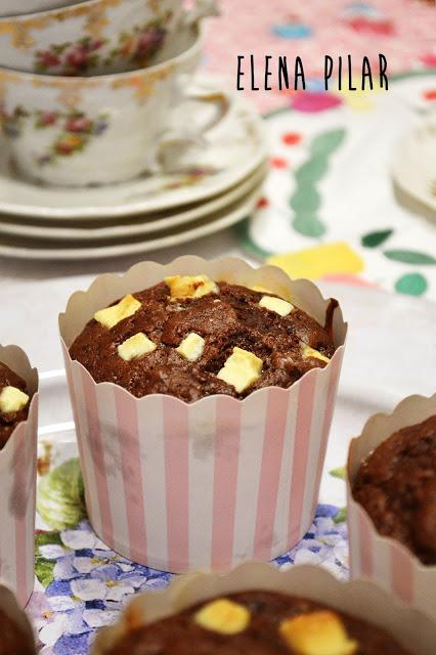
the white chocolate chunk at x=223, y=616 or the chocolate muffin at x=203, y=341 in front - the white chocolate chunk
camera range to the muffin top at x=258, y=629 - 272 millimetres
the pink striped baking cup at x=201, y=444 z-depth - 331 millimetres
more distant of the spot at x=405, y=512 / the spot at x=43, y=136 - the spot at x=43, y=136
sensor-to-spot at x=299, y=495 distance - 353 millimetres
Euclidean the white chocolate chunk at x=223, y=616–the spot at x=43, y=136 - 201 millimetres
